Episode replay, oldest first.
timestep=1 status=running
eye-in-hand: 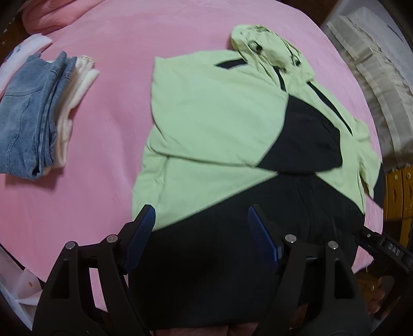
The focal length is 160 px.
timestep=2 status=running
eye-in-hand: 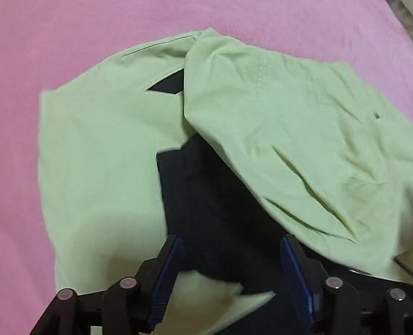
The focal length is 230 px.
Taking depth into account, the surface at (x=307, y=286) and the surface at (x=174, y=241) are 7.0 centimeters apart.
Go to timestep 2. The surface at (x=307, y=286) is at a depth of 7.0 centimeters.
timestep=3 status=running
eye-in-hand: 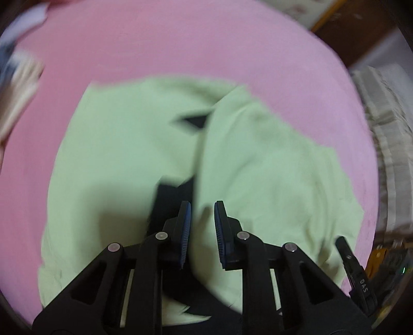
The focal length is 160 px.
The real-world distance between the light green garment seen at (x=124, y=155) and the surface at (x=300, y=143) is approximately 22.0 centimeters.
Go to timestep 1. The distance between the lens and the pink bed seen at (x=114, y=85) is 32.4 centimeters.
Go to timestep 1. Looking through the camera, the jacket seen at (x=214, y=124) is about 31.0 centimeters away.
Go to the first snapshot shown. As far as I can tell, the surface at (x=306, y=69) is 38.3 centimeters from the camera.
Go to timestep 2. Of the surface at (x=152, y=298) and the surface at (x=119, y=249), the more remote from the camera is the surface at (x=119, y=249).
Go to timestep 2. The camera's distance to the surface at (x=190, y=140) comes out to 20.1 centimeters.
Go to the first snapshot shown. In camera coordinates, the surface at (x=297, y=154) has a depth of 32.1 centimeters.
